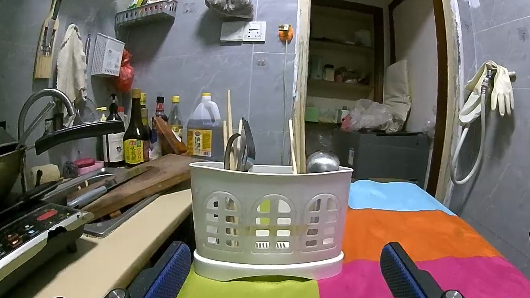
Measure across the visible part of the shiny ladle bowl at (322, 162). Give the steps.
Actual size: about 4.3 cm
Opposite edges: (306, 162), (339, 160)
Size in pixels = sqrt((339 - 306)^2 + (162 - 160)^2) = 33 px
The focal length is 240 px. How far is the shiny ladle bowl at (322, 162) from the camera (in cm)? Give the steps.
Distance = focal length * actual size / size in pixels = 240 * 4.3 / 33 = 31.3 cm
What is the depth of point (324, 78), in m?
2.06
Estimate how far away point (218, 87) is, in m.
0.86
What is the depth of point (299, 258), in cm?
26.2
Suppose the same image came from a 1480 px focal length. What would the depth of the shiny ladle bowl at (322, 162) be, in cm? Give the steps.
Distance = focal length * actual size / size in pixels = 1480 * 4.3 / 33 = 192.8 cm
